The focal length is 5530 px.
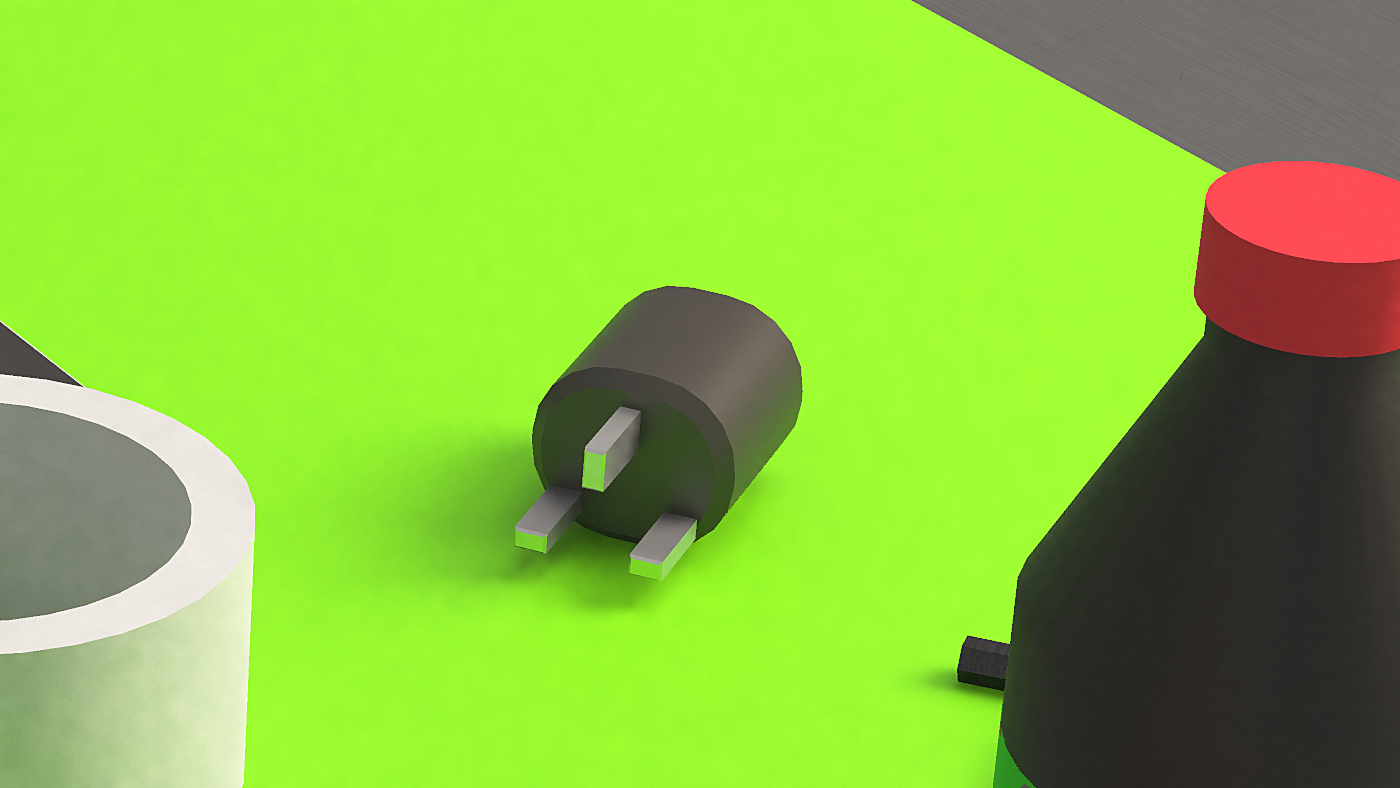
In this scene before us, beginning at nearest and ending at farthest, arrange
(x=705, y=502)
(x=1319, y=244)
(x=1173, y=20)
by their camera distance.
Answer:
1. (x=1319, y=244)
2. (x=705, y=502)
3. (x=1173, y=20)

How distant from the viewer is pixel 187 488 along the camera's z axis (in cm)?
91.0

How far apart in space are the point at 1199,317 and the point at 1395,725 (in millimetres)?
419

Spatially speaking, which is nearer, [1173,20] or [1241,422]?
[1241,422]

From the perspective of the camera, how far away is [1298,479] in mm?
691

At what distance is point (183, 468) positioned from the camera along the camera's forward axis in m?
0.916

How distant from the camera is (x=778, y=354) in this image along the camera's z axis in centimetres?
101.6

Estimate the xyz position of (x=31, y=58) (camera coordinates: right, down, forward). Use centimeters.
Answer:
(-14.3, -7.2, 117.9)

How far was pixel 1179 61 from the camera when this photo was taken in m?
3.337

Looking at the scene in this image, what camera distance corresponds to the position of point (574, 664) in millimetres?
965

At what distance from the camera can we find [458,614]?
38.48 inches

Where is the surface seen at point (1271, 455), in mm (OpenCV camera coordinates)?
(71, 8, 691)

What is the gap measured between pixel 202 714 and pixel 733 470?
0.139m

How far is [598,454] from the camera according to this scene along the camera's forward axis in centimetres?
97.5

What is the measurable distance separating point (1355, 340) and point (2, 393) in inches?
12.59

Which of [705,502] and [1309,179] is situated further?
[705,502]

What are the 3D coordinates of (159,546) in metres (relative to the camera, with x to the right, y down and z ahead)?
(-0.090, 0.026, 0.926)

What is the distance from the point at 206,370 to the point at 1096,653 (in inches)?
15.15

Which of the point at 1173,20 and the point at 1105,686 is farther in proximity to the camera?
the point at 1173,20

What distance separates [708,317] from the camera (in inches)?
39.88

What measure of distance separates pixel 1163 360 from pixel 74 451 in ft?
0.827

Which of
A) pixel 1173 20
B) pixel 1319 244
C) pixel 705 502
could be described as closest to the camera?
pixel 1319 244

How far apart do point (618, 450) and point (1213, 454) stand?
29.8 centimetres
